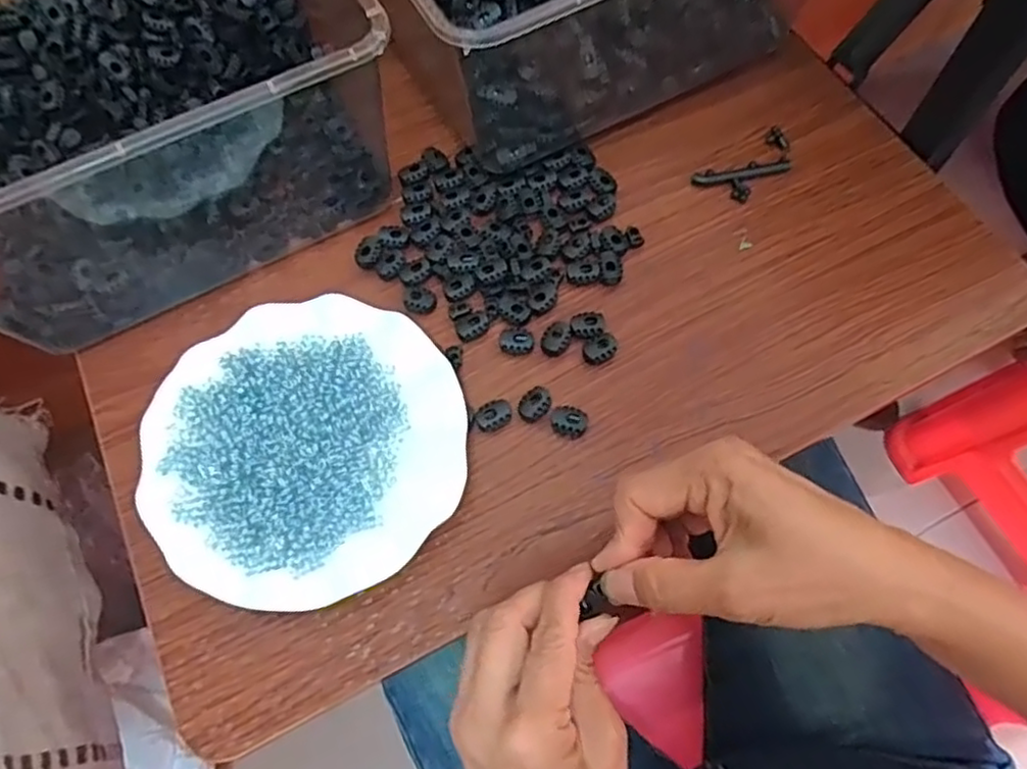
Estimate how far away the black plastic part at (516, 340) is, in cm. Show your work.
Opposite edges: (499, 342), (534, 342)
Physical span ~ 2.3 cm
Apparent span = 534 - 499 = 35 px
Focal length ~ 670 px
Distance = focal length * physical span / apparent span = 670 * 2.3 / 35 = 44.0 cm
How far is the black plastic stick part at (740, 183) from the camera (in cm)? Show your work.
Opposite edges: (691, 184), (791, 166)
Physical span ~ 7.2 cm
Apparent span = sqrt((791 - 691)**2 + (184 - 166)**2) = 102 px
Distance = focal length * physical span / apparent span = 670 * 7.2 / 102 = 47.3 cm
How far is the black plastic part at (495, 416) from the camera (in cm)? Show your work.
Opposite edges: (475, 425), (511, 406)
Physical span ~ 2.5 cm
Apparent span = sqrt((511 - 475)**2 + (425 - 406)**2) = 41 px
Distance = focal length * physical span / apparent span = 670 * 2.5 / 41 = 40.9 cm
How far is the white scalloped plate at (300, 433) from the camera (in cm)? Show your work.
Opposite edges: (140, 452), (467, 452)
Physical span ~ 19.5 cm
Apparent span = 467 - 140 = 327 px
Distance = focal length * physical span / apparent span = 670 * 19.5 / 327 = 40.0 cm
